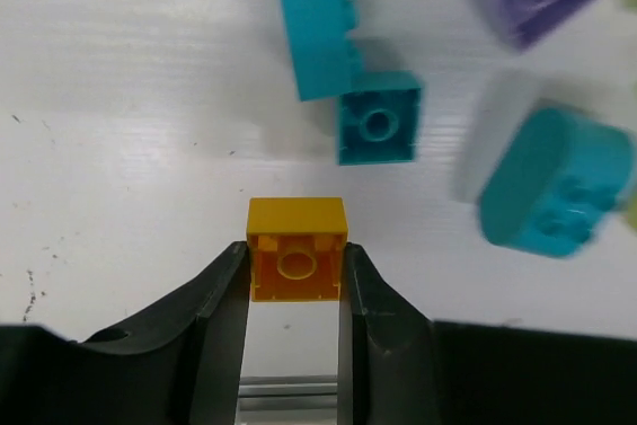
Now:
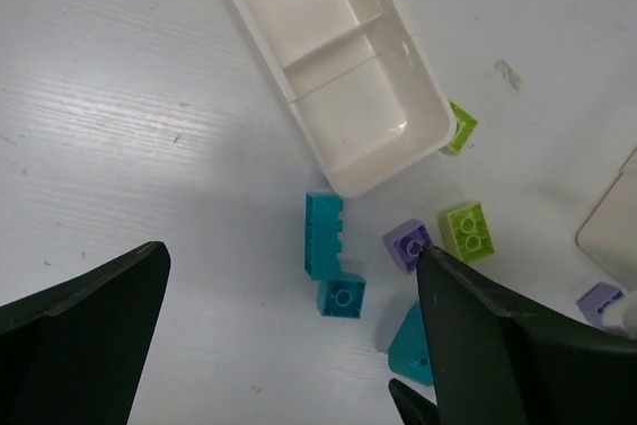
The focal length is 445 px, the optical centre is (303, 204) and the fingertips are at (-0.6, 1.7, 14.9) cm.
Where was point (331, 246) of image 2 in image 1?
[329, 14]
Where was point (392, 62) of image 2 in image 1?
out of view
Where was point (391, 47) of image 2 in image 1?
out of view
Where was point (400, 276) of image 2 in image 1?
[506, 57]
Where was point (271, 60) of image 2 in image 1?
out of view
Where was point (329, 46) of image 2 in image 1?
out of view
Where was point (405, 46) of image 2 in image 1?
out of view
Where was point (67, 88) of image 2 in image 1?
out of view
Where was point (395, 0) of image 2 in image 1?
out of view
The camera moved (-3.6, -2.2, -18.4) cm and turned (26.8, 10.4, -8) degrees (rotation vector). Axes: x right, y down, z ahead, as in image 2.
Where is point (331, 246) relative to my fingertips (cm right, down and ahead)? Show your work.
Same point in image 1: (329, 14)
Lens distortion: small
Without the rotation = (329, 14) rotated by (-26.8, -10.4, 8) degrees = (258, 232)
Parallax in x = 258 - 331 = -73 px
Pixels from centre = 258 - 303 = -45 px
Depth = (focal length * move right - pixels from centre * move ahead) / parallax = (445 * (-3.6) - (-45) * (-18.4)) / (-73) = (-1602 - 828) / (-73) = -2430 / (-73) = 33.3 cm
Right of the camera = (x - centre x) * depth / focal length = (331 - 303) * 33.3 / 445 = 2.1 cm
Down from the camera = (y - centre y) * depth / focal length = (246 - 204) * 33.3 / 445 = 3.1 cm
Offset = (right, down, depth) - fingertips = (2.1, 3.1, 33.3) - (-0.6, 1.7, 14.9) = (2.7, 1.4, 18.4) cm
If I closed now, would that point be between the fingertips? no
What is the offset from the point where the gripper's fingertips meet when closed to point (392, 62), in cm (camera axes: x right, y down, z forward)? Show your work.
Same point in image 1: out of view, so can't triangulate
Estimated depth ~ 32.9 cm
Right of the camera ~ 6.7 cm
Down from the camera ~ -10.6 cm
Offset = (right, down, depth) - fingertips = (6.7, -10.6, 32.9) - (-0.6, 1.7, 14.9) = (7.3, -12.3, 18.0) cm
If I closed now, would that point be between the fingertips? no
